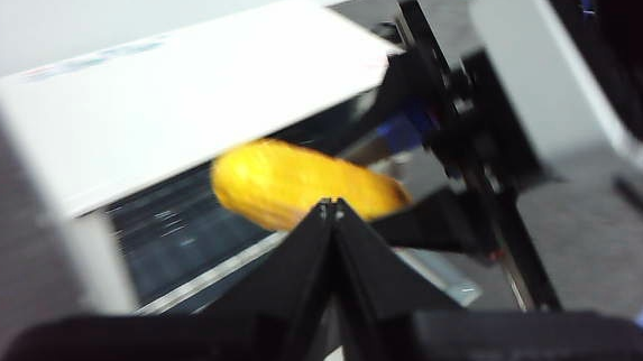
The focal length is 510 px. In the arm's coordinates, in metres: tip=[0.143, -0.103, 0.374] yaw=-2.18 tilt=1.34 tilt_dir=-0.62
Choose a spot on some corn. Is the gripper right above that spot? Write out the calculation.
Corn: pixel (269, 182)
Where the gripper would land: below the image
Offset right in the image ≈ -0.026 m
Offset up in the image ≈ 0.087 m
Image right, in the arm's axes = (cos(yaw), sin(yaw)) = (cos(-2.18), sin(-2.18)) = (-0.572, -0.820)
Image up, in the arm's axes = (-sin(yaw), cos(yaw)) = (0.820, -0.572)
Move = offset right × image right + offset up × image up = -0.026 × (-0.572, -0.820) + 0.087 × (0.820, -0.572) = (0.086, -0.028) m
Goal = tip + move = (0.143, -0.103) + (0.086, -0.028) = (0.229, -0.131) m
Distance to move = √(0.086² + (-0.028)²) = 0.090 m
Lined up (within 0.02 m)? 0.090 ≥ 0.02, so no
